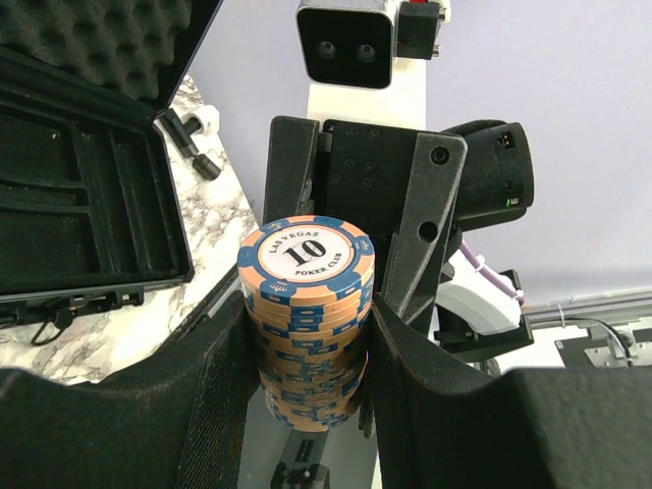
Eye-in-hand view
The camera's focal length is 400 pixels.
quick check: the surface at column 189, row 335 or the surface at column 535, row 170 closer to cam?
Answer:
The surface at column 189, row 335.
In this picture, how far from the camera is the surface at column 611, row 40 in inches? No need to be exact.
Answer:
22 inches.
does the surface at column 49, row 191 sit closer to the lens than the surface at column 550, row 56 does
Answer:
Yes.
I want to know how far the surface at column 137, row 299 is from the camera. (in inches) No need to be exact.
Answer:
17 inches.
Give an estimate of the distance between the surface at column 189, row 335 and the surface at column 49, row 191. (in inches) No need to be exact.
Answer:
16 inches.
